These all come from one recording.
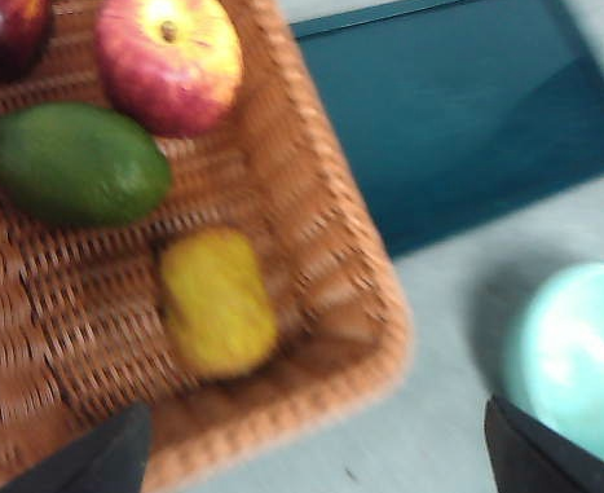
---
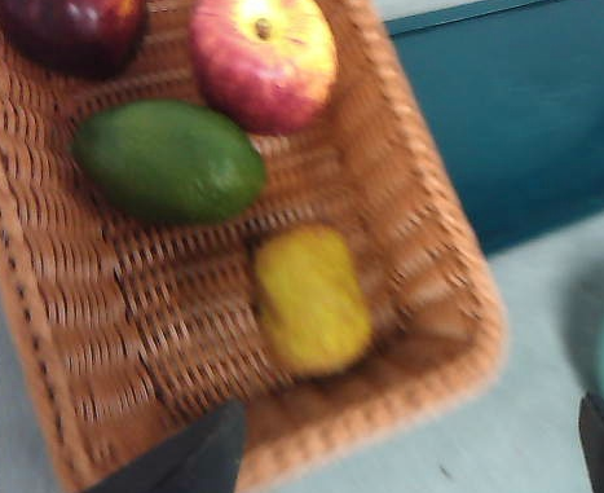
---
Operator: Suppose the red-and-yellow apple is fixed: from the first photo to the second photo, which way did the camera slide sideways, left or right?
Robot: left
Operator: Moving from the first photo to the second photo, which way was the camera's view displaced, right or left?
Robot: left
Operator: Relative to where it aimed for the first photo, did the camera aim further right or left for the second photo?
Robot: left
